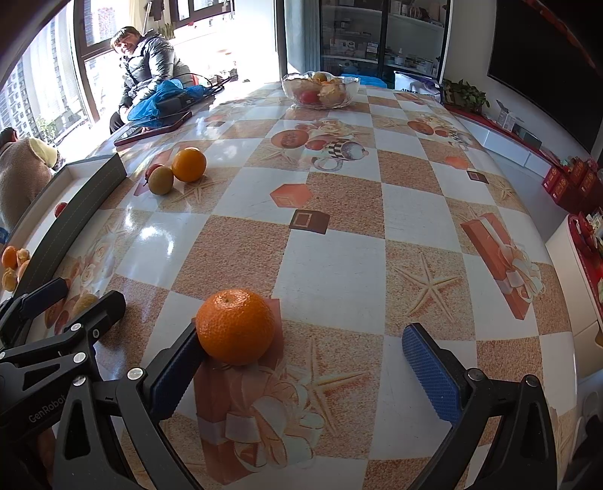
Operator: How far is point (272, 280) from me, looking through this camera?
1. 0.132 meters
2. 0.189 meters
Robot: 1
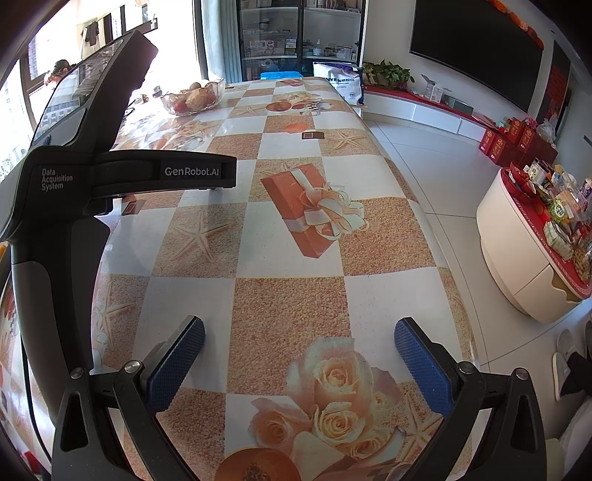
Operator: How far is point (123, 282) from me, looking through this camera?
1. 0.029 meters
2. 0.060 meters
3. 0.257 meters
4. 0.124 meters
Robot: 4
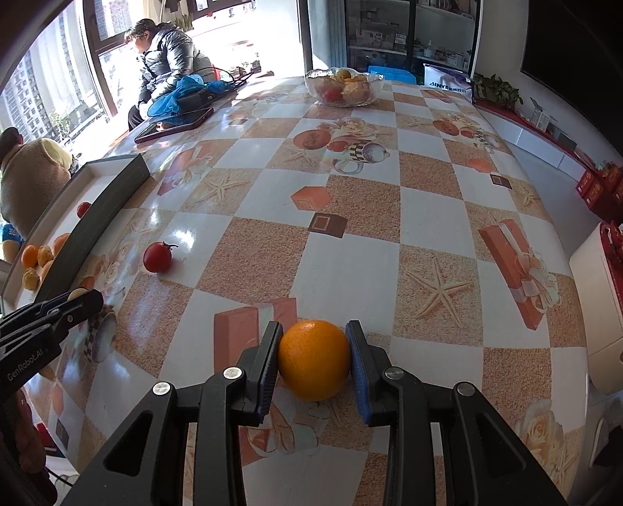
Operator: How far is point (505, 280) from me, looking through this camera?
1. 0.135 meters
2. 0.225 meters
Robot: 1
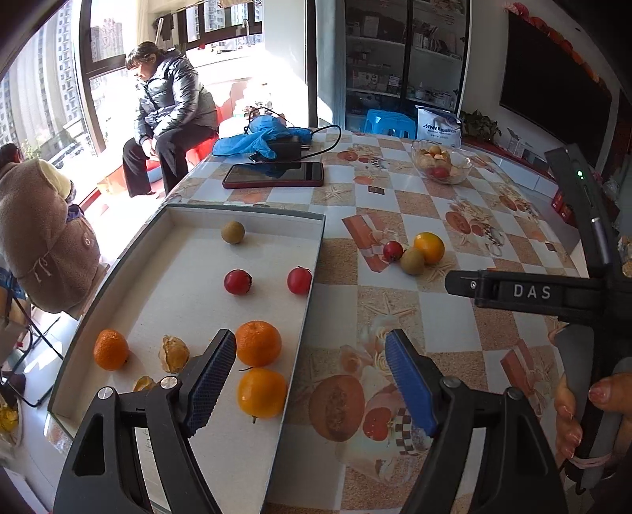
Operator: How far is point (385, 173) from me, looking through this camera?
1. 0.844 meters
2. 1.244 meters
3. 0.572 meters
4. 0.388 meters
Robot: 4
